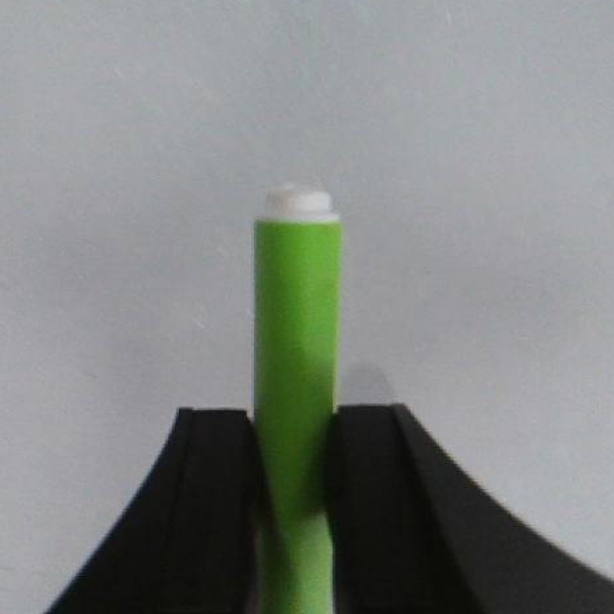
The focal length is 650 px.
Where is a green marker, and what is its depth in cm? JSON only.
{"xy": [296, 233], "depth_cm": 9.9}
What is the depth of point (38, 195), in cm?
19.5
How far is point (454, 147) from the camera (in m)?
0.180
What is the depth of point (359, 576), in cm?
7.7
